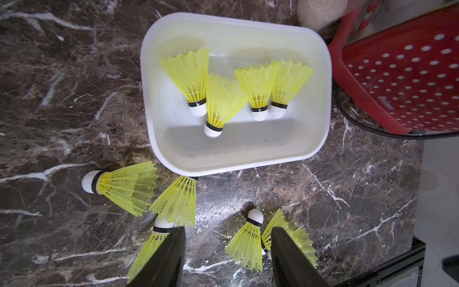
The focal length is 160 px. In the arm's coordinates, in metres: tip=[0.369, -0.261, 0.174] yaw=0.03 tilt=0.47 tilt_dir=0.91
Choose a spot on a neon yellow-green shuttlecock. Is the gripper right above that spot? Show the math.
Neon yellow-green shuttlecock: pixel (227, 98)
Where the gripper would land: (194, 166)
Offset right in the image: about 0.036 m
Offset up in the image: about 0.091 m
Image right, in the arm's axes = (cos(yaw), sin(yaw)) = (cos(0.03), sin(0.03)) = (1.000, 0.030)
Image up, in the arm's axes = (-sin(yaw), cos(yaw)) = (-0.030, 1.000)
Move = offset right * image right + offset up * image up = 0.036 * (1.000, 0.030) + 0.091 * (-0.030, 1.000) = (0.033, 0.092) m
Goal = tip + move = (0.369, -0.261) + (0.033, 0.092) = (0.402, -0.169) m
Length of the move = sqrt(0.033^2 + 0.092^2) = 0.098 m
Lined up (within 0.02 m)? 0.098 >= 0.02, so no
